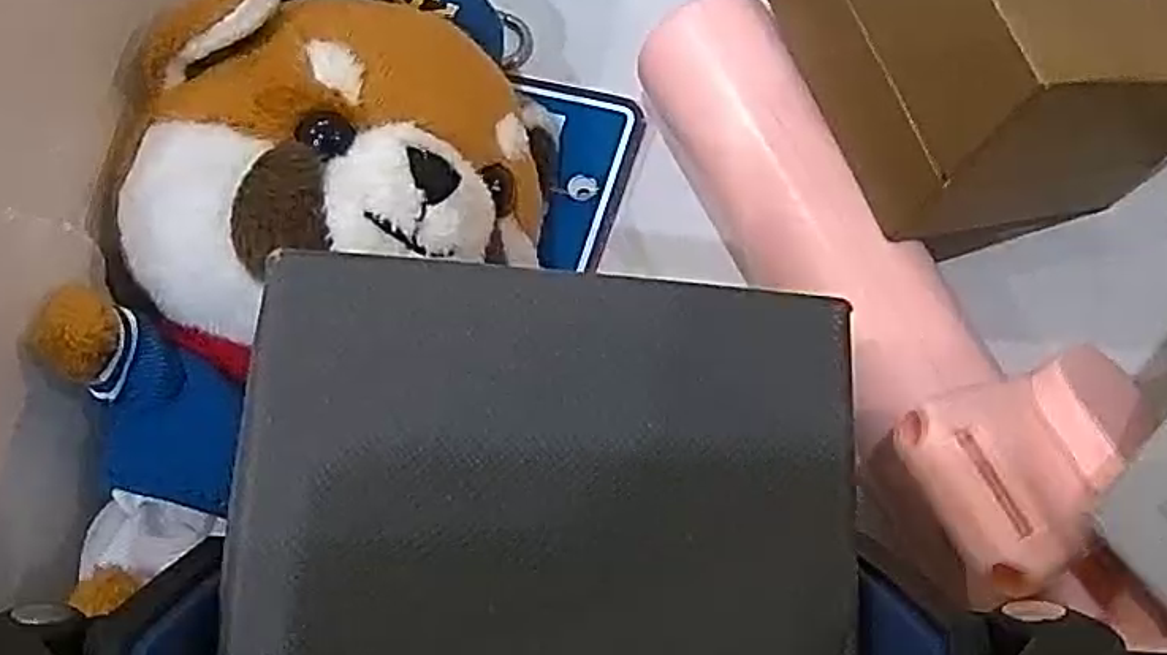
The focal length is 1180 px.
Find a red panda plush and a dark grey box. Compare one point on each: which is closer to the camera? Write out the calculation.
Red panda plush: pixel (315, 152), depth ≈ 16.3 cm
Dark grey box: pixel (539, 516), depth ≈ 12.4 cm
Depths: 12.4 < 16.3
Closer to the camera: dark grey box
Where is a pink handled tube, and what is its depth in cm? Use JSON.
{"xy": [757, 171], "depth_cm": 18.9}
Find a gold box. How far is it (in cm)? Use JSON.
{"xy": [995, 27], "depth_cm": 14.8}
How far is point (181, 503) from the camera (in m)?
0.16
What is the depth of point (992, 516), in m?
0.14
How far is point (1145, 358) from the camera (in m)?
0.19
